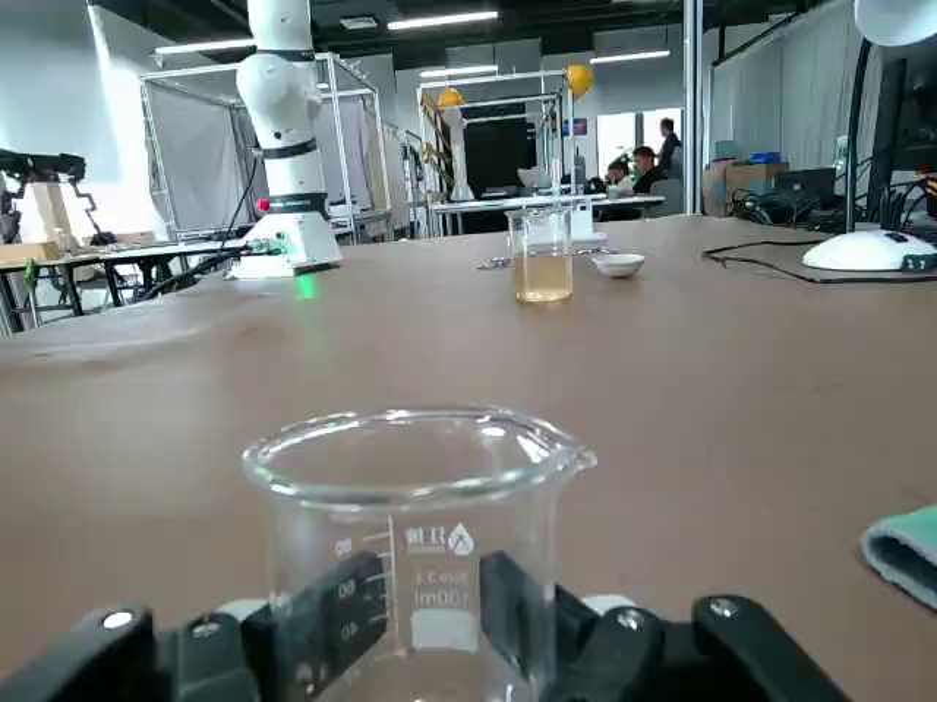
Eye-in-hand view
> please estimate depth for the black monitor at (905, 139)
124.6 cm.
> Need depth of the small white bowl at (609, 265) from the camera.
73.3 cm.
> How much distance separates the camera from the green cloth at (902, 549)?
17.8 cm.
